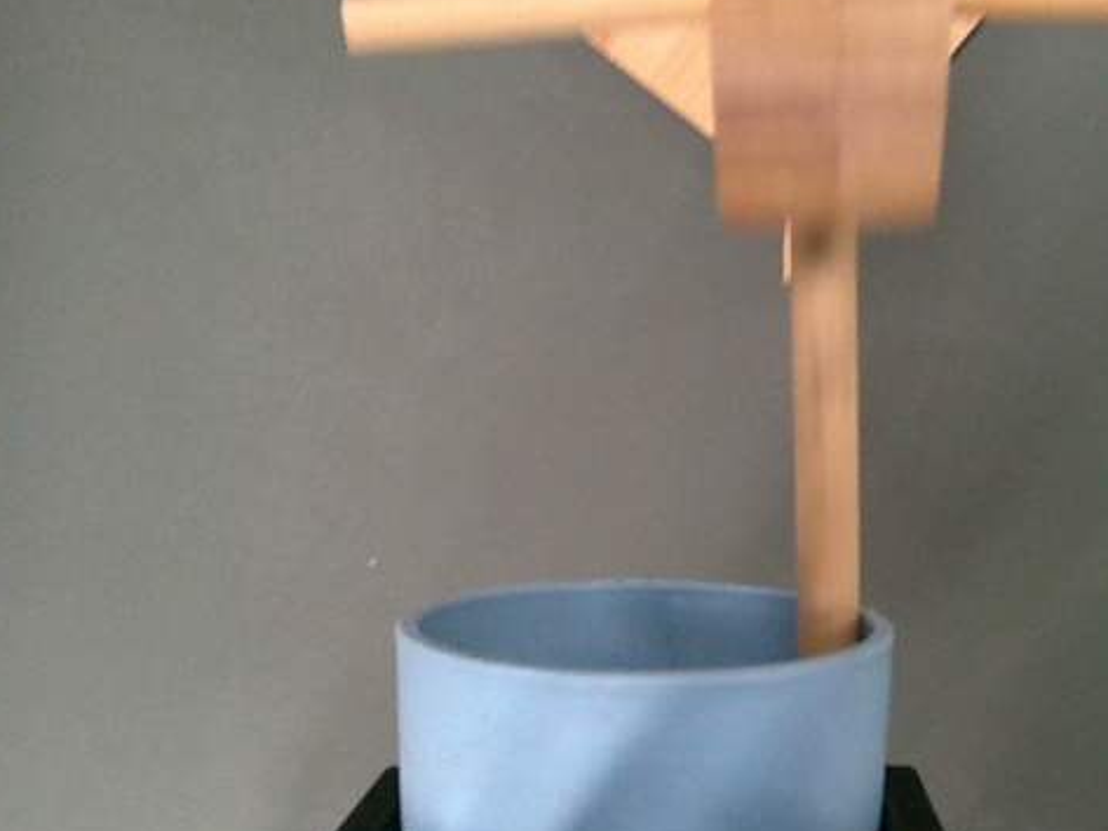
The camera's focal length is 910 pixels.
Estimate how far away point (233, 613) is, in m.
0.629
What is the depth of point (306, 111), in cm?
43.5
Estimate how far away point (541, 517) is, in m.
0.559
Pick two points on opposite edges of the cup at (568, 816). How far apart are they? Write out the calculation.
Real span ~ 6.8 cm
Edge pixels: (402, 816), (876, 816)
Span in pixels = 876 - 402 = 474 px
